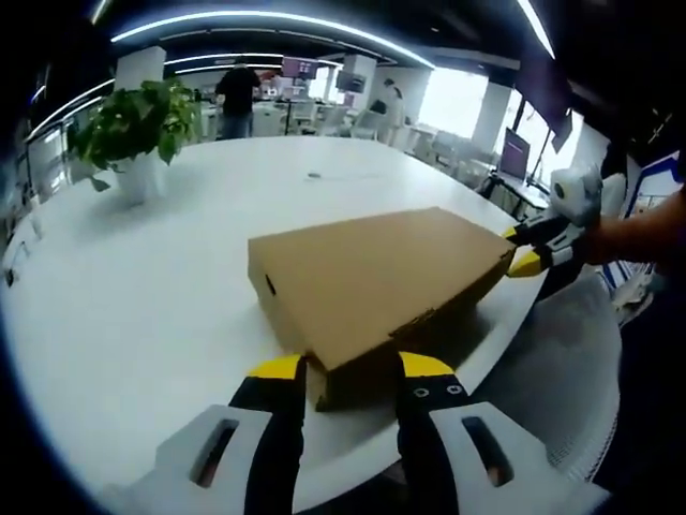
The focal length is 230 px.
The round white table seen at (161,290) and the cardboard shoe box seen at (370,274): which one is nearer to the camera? the cardboard shoe box
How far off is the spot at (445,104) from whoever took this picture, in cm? 420.6 cm
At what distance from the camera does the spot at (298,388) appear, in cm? 8.1 cm
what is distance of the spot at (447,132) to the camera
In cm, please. 408.3 cm
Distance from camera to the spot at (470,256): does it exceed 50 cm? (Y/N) N
